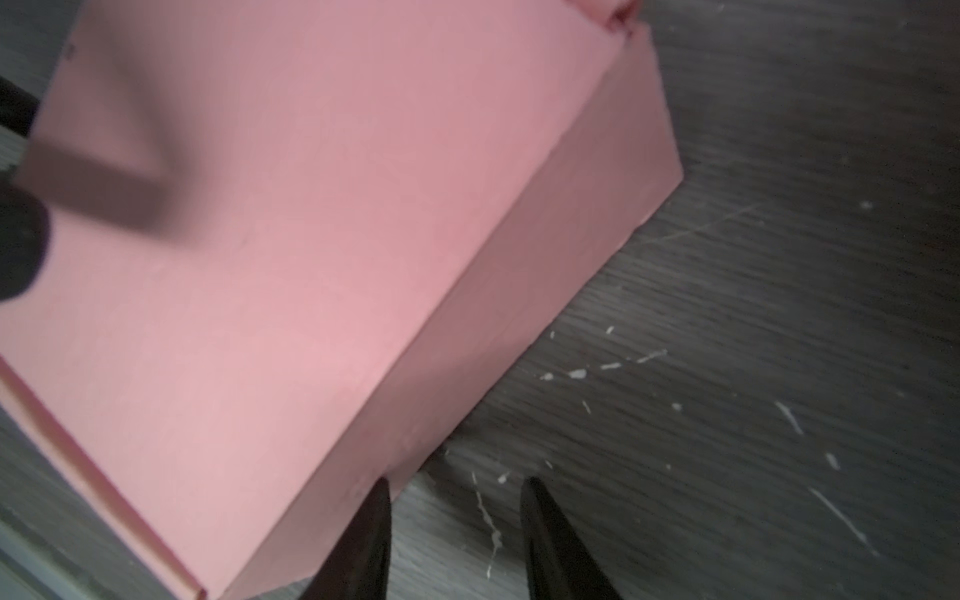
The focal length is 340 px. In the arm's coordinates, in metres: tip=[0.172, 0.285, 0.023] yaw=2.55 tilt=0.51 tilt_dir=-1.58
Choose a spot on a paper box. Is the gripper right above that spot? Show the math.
Paper box: pixel (338, 190)
Spot straight below the gripper: (466, 470)
Offset right in the picture: about -0.015 m
Offset up in the picture: about 0.072 m
Picture right, in the arm's axes = (cos(yaw), sin(yaw)) = (cos(2.55), sin(2.55)) = (-0.830, 0.558)
Picture up, in the arm's axes = (-sin(yaw), cos(yaw)) = (-0.558, -0.830)
Move = offset right * picture right + offset up * picture up = -0.015 * (-0.830, 0.558) + 0.072 * (-0.558, -0.830) = (-0.028, -0.068) m
Target = tip + move = (0.172, 0.285) + (-0.028, -0.068) = (0.144, 0.217) m
Length of the move = sqrt((-0.028)^2 + (-0.068)^2) = 0.074 m
Lined up (within 0.02 m)? 0.074 >= 0.02, so no
